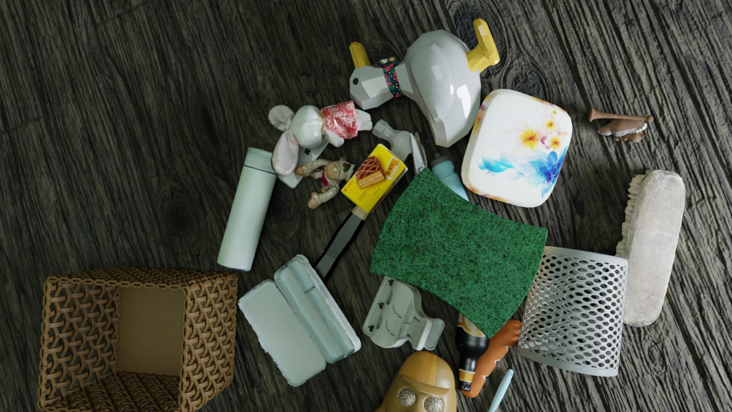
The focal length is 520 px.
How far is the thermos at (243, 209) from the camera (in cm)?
99.4
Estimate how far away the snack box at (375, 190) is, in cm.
91.4
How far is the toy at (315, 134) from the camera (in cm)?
96.1
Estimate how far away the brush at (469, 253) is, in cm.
87.2
